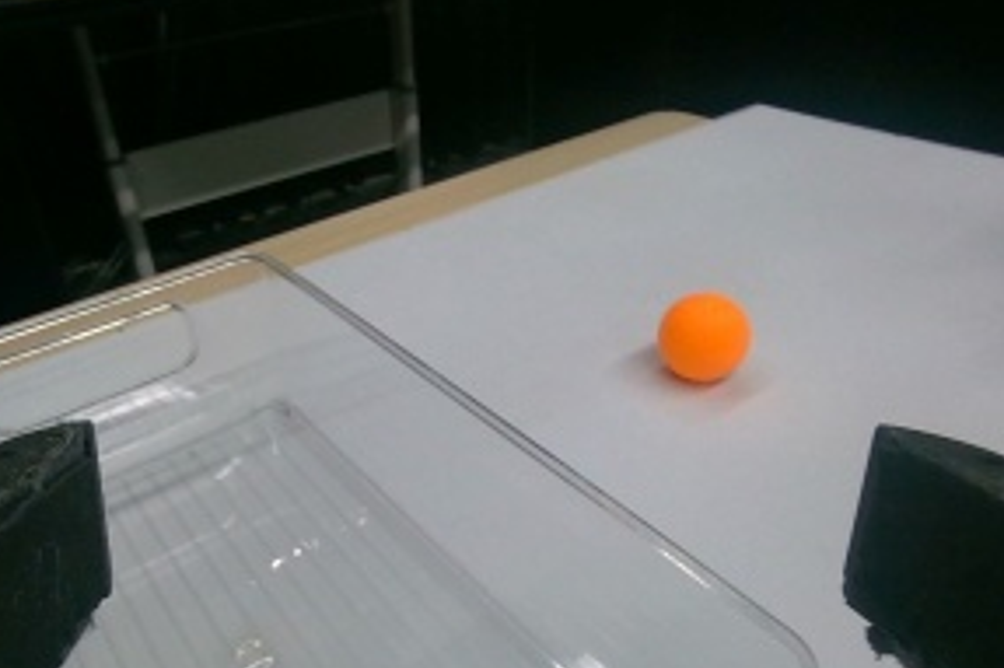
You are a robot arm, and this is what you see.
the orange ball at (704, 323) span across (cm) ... 3.7
